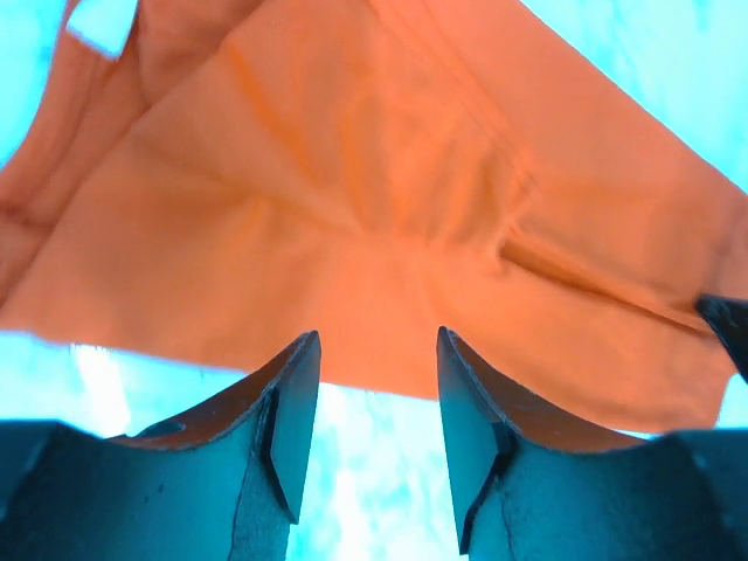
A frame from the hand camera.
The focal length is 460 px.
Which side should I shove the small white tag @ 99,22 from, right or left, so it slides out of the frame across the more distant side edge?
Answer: Left.
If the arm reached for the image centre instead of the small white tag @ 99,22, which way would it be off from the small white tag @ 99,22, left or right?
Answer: Right.
